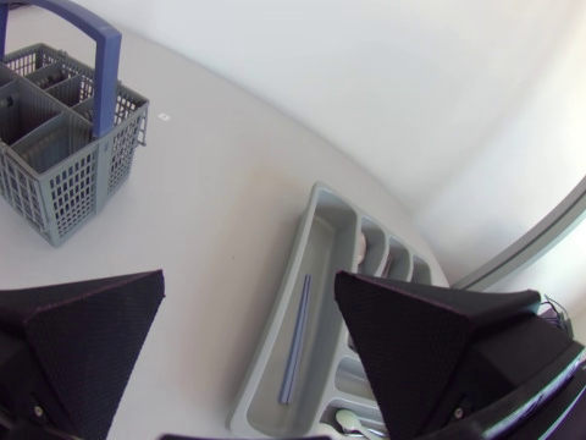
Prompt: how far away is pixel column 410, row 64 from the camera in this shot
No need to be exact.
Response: around 52 centimeters

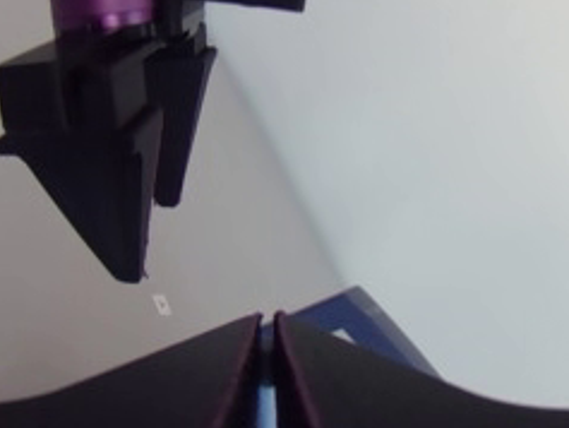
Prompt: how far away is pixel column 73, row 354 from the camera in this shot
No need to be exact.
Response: around 32 centimeters

